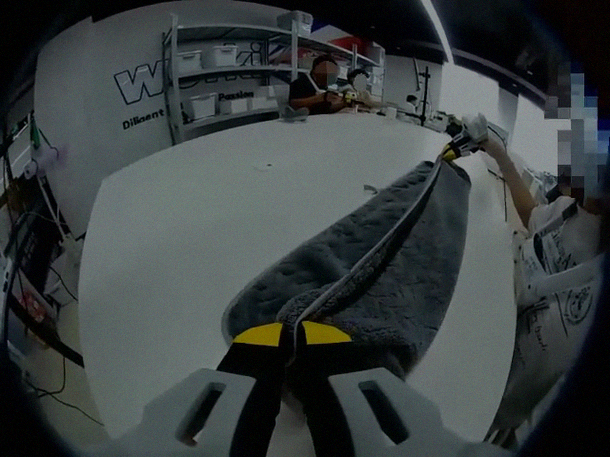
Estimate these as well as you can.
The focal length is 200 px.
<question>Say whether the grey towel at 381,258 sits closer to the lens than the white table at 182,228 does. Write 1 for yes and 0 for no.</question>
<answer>1</answer>
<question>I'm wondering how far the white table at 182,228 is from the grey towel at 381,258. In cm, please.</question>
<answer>29.0</answer>
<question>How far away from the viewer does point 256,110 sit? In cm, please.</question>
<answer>197.5</answer>
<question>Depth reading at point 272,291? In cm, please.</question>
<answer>19.4</answer>
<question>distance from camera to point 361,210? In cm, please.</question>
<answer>31.0</answer>
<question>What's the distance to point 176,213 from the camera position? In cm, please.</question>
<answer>31.5</answer>
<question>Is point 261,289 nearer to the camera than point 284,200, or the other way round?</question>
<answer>point 261,289</answer>
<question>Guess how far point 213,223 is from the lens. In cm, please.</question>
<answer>29.5</answer>
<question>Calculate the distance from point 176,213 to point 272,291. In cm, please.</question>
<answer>24.8</answer>
